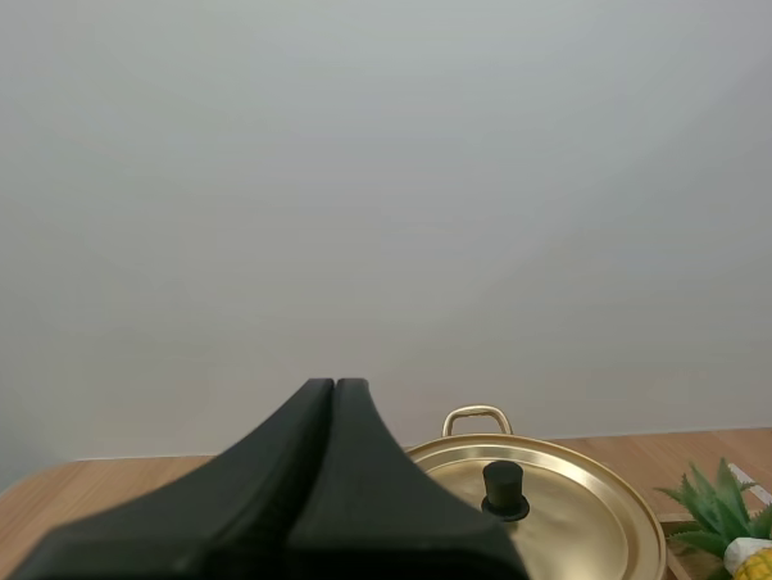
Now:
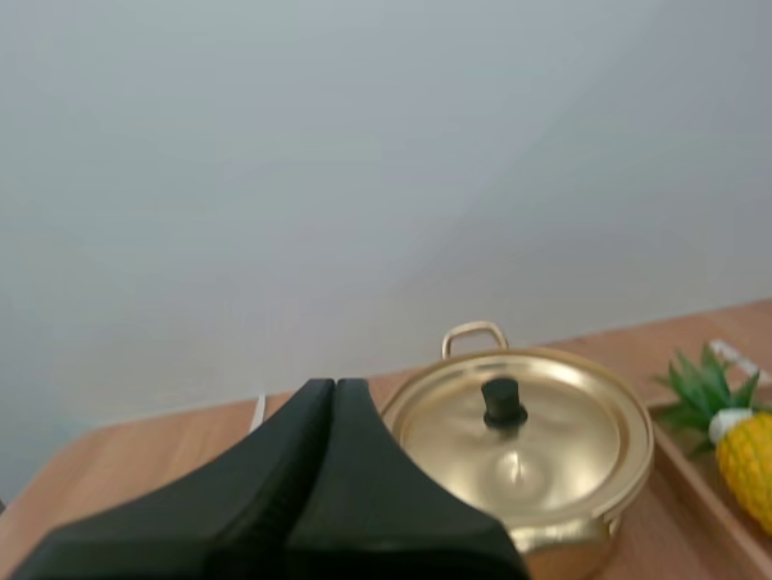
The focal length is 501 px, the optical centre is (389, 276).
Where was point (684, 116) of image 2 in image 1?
[707, 230]
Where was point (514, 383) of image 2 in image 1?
[519, 469]
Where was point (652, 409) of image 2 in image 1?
[663, 524]
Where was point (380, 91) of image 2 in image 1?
[416, 165]
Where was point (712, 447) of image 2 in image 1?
[728, 577]
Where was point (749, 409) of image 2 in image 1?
[770, 541]
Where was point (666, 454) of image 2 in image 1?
[674, 577]
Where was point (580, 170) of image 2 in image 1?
[601, 267]
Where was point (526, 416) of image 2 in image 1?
[527, 509]
